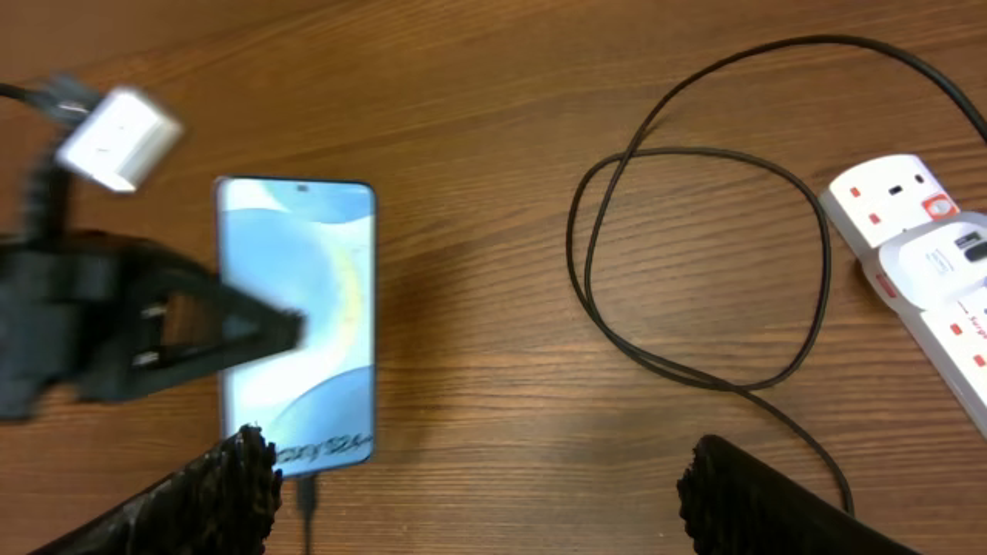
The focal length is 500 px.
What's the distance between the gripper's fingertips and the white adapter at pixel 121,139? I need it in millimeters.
Around 195mm to the white adapter at pixel 121,139.
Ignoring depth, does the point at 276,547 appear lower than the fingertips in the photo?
Yes.
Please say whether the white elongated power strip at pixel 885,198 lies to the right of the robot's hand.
Yes.
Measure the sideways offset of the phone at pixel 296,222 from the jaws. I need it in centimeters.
9.7cm left or so.
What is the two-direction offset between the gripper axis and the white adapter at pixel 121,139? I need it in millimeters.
It's 144mm left and 39mm up.
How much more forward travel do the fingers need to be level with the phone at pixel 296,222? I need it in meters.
About 0.165m.
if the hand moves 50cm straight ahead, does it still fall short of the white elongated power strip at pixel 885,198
No.
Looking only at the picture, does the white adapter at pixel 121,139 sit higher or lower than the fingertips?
The white adapter at pixel 121,139 is higher in the picture.
